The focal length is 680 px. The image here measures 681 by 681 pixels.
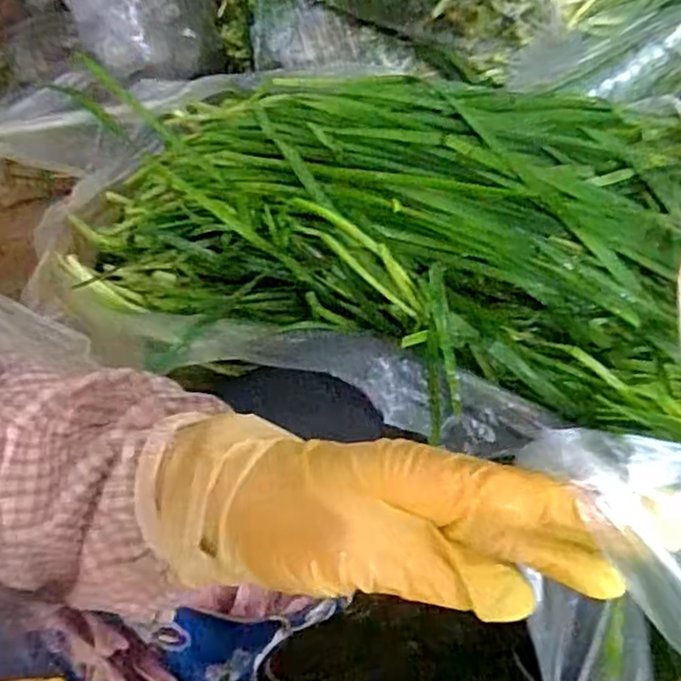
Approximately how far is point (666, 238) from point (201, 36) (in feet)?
2.614

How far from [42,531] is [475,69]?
62.9 centimetres

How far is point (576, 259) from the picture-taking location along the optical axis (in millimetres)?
474

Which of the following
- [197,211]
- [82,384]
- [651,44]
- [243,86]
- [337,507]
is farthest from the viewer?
[651,44]

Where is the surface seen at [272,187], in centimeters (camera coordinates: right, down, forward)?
(-5.1, -12.0, 53.2)

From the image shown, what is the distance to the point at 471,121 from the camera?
0.506m

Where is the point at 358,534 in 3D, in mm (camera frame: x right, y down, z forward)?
(6, 59, 211)

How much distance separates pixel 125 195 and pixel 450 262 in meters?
0.323

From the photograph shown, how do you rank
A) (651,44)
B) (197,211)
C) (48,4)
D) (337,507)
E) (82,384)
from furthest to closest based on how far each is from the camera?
1. (48,4)
2. (651,44)
3. (197,211)
4. (82,384)
5. (337,507)

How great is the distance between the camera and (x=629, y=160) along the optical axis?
1.529 feet

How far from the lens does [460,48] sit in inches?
28.26

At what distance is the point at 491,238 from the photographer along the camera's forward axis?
48.1 cm

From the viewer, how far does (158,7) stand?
0.988 metres

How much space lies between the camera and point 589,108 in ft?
1.627

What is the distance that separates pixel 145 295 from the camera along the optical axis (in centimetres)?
55.8

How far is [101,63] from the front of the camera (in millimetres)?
1151

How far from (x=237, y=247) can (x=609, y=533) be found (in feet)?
1.184

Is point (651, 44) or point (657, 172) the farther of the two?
point (651, 44)

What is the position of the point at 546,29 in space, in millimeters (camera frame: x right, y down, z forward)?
(208, -312, 649)

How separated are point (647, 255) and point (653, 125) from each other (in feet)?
0.336

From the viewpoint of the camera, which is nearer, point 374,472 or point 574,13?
point 374,472

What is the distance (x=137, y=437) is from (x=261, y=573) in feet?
0.243

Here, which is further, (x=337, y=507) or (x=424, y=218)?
(x=424, y=218)
